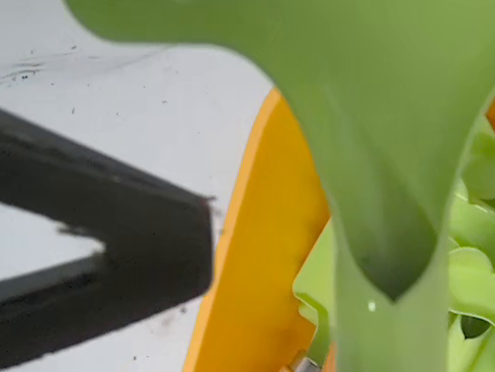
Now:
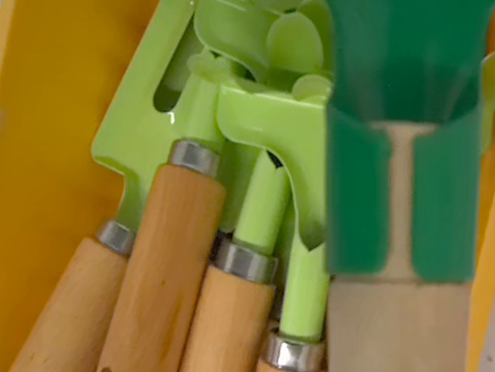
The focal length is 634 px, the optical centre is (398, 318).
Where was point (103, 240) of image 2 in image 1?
out of view
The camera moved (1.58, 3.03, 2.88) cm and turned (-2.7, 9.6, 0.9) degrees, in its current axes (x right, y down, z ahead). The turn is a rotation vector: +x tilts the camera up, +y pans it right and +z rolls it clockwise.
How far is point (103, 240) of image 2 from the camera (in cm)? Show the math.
Match in image 1: out of view, so can't triangulate
Depth by eye ≈ 20.3 cm
